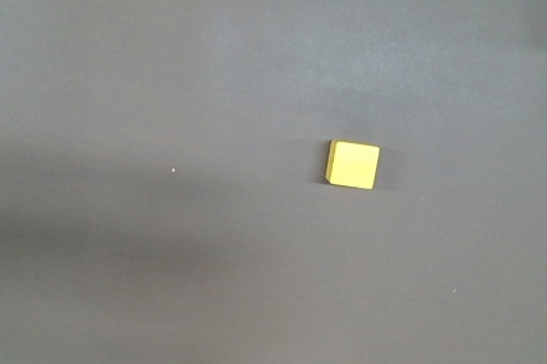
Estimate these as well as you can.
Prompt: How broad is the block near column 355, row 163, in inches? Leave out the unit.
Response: 2.3

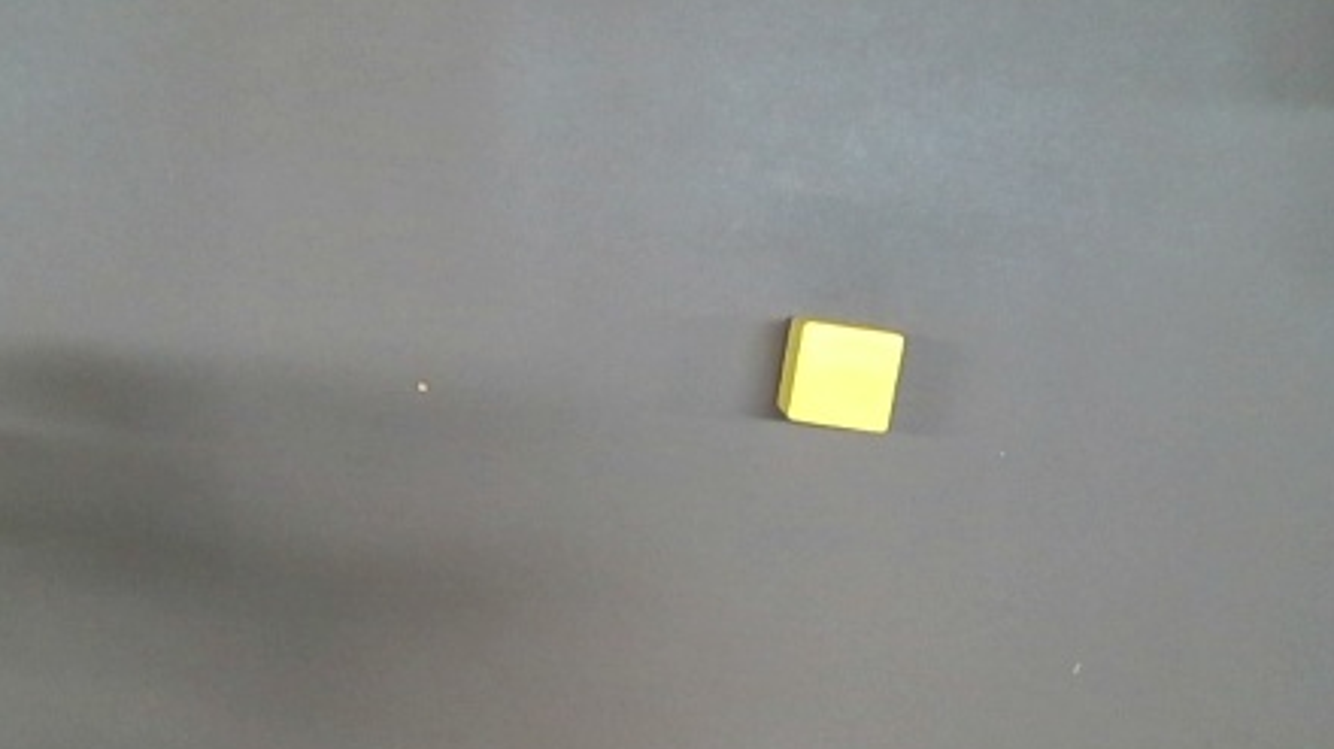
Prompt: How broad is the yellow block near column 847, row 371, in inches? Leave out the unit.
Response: 2.4

